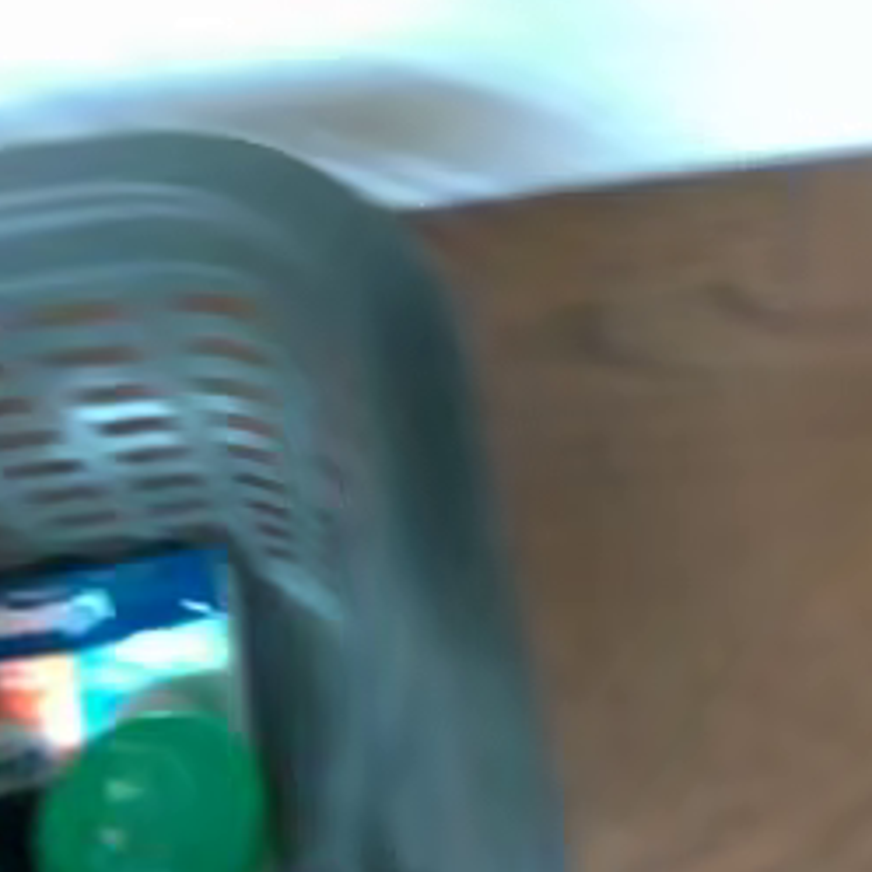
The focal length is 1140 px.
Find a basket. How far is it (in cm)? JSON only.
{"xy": [92, 341], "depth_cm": 29.7}
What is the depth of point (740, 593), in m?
0.51
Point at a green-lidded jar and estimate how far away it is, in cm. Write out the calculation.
Pixel: (155, 807)
Edge pixels: (36, 849), (267, 849)
Span in pixels = 267 - 36 = 231 px
Physical span ≈ 6.8 cm
Depth = focal length * physical span / span in pixels = 1140 * 6.8 / 231 = 33.6 cm
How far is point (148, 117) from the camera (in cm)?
47.1
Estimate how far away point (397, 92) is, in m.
0.49
